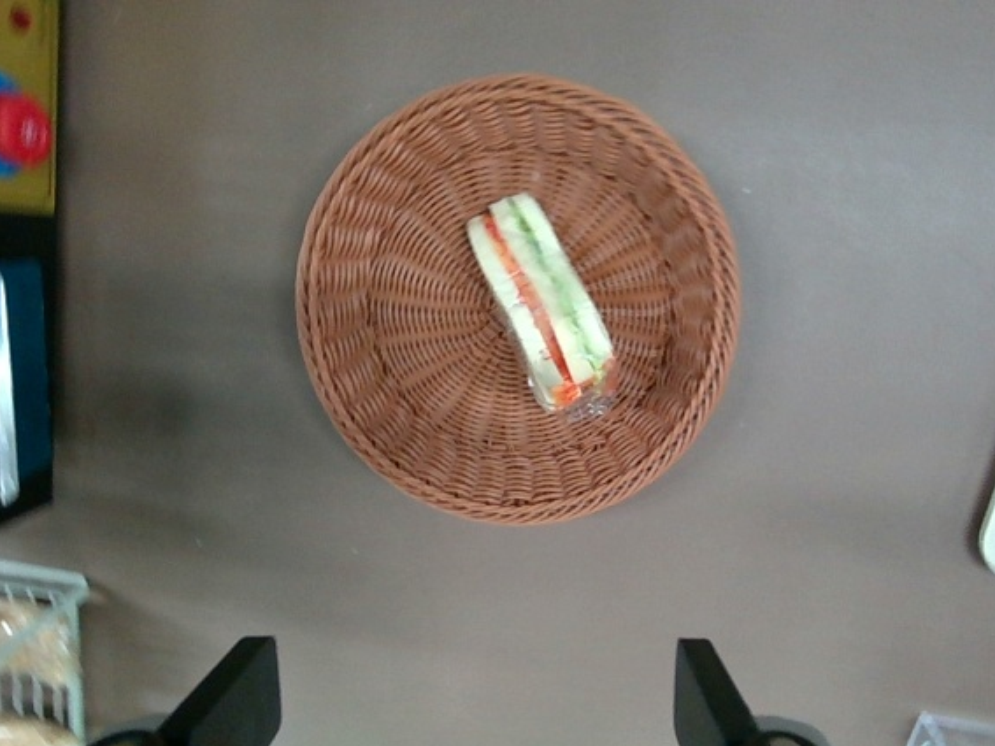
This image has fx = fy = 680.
To touch the basket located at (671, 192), the robot must shift its gripper 10.1 centimeters to the right, 15.6 centimeters up and 29.5 centimeters forward.
